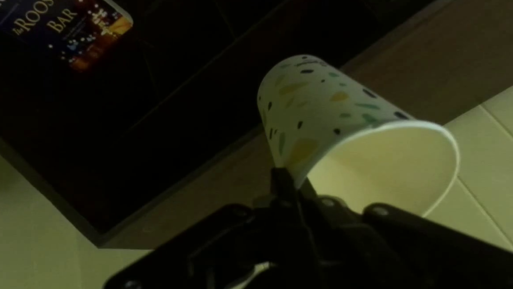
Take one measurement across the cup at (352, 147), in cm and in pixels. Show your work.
True size: about 12.6 cm
Opposite edges: (257, 95), (442, 197)
Apparent size = sqrt((442 - 257)^2 + (197 - 95)^2) = 211 px
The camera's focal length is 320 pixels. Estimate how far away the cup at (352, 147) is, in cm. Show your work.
Depth = focal length * true size / apparent size = 320 * 12.6 / 211 = 19.1 cm
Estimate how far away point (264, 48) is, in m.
0.370
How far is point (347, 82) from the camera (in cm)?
18.5
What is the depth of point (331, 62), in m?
0.275
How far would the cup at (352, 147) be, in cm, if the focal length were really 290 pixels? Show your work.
Depth = focal length * true size / apparent size = 290 * 12.6 / 211 = 17.3 cm
